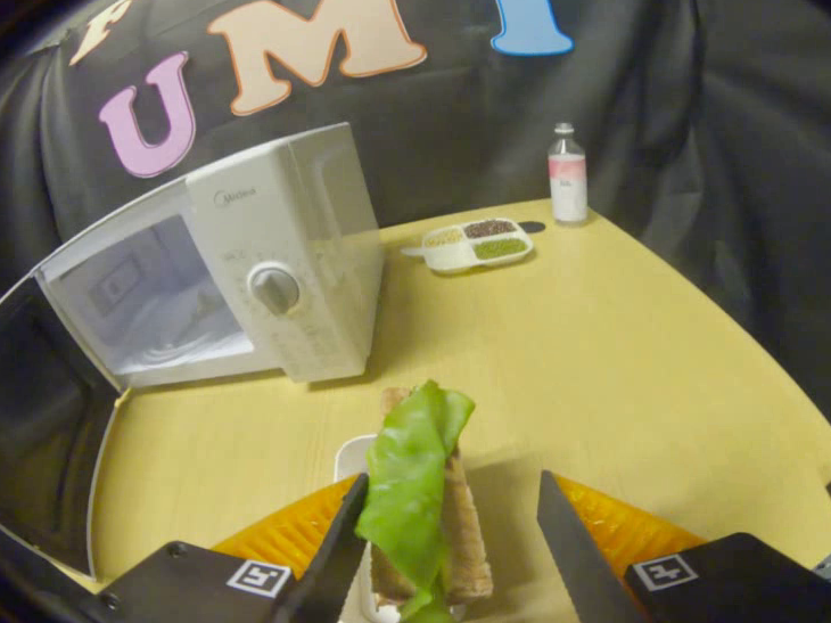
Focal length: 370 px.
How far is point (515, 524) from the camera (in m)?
0.211
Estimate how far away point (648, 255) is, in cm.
45.5
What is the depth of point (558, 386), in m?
0.304
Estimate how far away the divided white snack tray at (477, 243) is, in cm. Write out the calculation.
True size ≈ 17.1 cm
Edges: (416, 256), (529, 235)
Size in pixels = √((529 - 416)² + (256 - 235)²) = 115 px
Distance = focal length × true size / size in pixels = 370 × 17.1 / 115 = 55.0 cm
